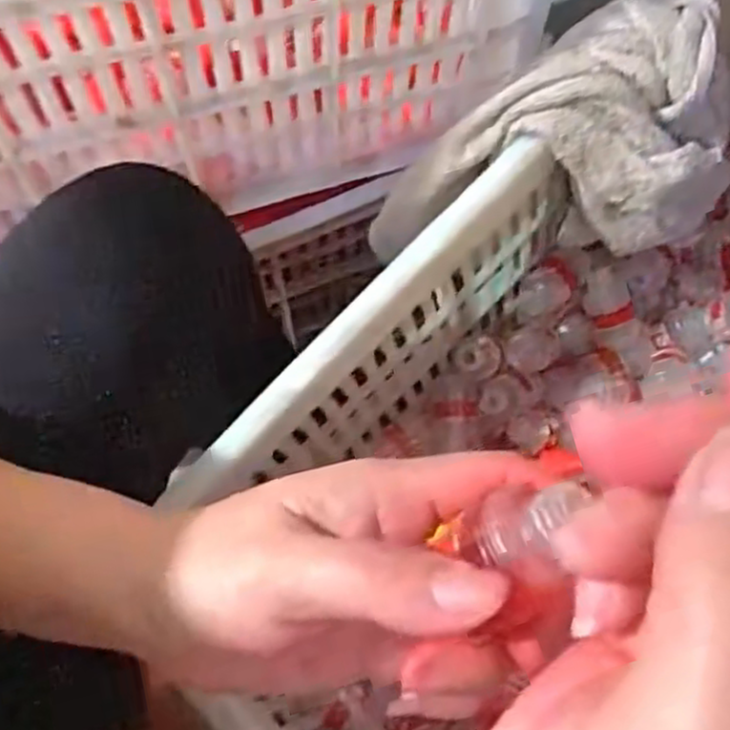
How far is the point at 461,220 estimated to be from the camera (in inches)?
16.53

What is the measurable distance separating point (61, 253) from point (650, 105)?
1.061 feet

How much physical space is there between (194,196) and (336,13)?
132 mm

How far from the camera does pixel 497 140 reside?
432mm

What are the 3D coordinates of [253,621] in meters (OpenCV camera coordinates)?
(-0.027, 0.063, 0.183)

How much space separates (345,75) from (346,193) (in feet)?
0.32

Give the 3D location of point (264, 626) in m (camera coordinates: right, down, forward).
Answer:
(-0.025, 0.064, 0.183)

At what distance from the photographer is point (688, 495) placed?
4.60 inches

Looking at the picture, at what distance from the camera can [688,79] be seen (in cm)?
41.2

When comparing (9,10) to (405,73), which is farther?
(405,73)

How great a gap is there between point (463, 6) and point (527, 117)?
0.09 metres

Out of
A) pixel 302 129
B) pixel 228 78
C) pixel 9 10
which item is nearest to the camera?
pixel 9 10

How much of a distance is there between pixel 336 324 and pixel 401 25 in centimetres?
18.6

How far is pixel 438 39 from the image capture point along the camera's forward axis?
1.536 feet

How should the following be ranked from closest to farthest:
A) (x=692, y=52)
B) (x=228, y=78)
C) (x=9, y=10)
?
(x=9, y=10), (x=692, y=52), (x=228, y=78)

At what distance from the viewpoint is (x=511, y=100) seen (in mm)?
420

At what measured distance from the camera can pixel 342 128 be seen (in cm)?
51.4

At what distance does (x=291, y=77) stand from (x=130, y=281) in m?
0.16

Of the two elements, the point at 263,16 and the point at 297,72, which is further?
the point at 297,72

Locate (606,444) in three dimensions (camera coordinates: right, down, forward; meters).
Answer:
(0.041, 0.014, 0.132)

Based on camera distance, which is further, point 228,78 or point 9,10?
point 228,78

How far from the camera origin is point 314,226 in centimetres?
56.3

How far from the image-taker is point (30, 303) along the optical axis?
1.268 ft
